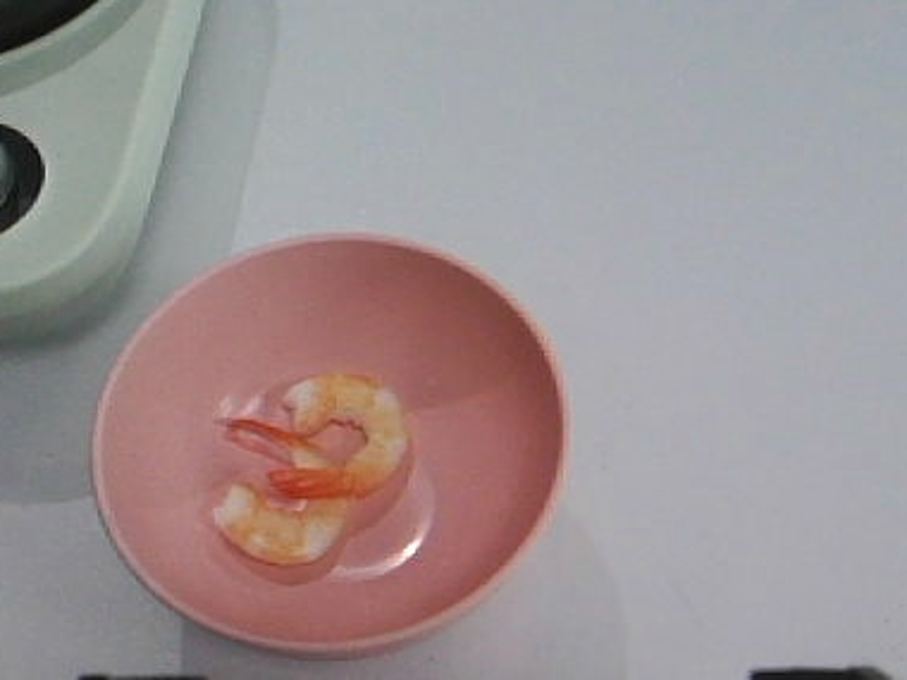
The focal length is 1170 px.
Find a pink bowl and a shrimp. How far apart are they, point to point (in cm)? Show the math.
Pink bowl: pixel (399, 313), depth: about 37.1 cm
Shrimp: pixel (325, 399), depth: about 37.7 cm
Offset across the image: about 3.6 cm
Depth offset = 37.7 - 37.1 = 0.6 cm
Total distance = sqrt(offset across the image^2 + depth offset^2) = sqrt(3.6^2 + 0.6^2) = 3.6 cm
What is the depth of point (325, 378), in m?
0.379
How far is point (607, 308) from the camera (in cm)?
41.6
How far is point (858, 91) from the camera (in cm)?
46.5
